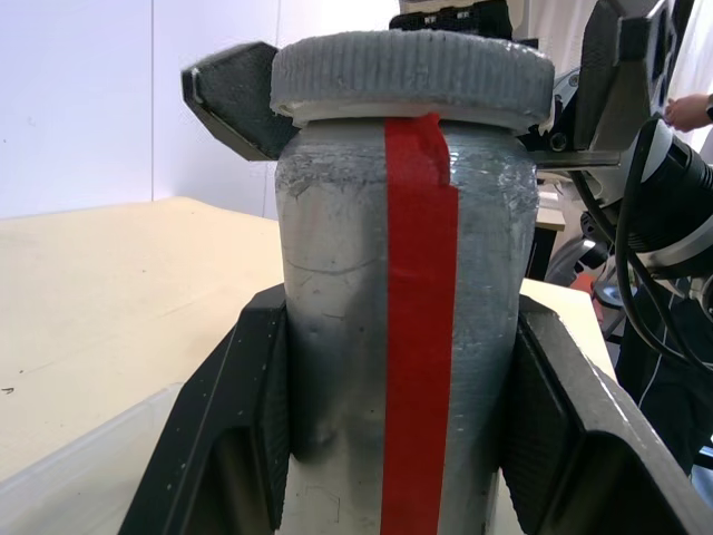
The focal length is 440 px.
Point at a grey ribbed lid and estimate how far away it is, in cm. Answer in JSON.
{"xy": [394, 73], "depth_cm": 6.0}
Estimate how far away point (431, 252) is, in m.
0.062
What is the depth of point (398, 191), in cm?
6.1
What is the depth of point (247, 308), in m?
0.079
